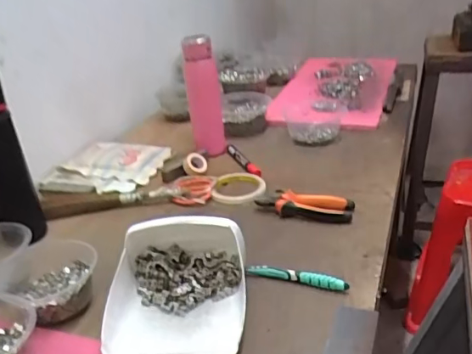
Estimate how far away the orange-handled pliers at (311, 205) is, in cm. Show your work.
Edge pixels: (254, 201), (353, 212)
Physical size across the view ~ 15.5 cm
Size in pixels = sqrt((353 - 254)**2 + (212 - 201)**2) = 100 px
Focal length ~ 490 px
Depth = focal length * physical size / size in pixels = 490 * 15.5 / 100 = 76.0 cm
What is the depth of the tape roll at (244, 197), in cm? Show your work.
Edge pixels: (211, 189), (266, 187)
Physical size across the view ~ 9.4 cm
Size in pixels = sqrt((266 - 211)**2 + (189 - 187)**2) = 55 px
Depth = focal length * physical size / size in pixels = 490 * 9.4 / 55 = 83.7 cm
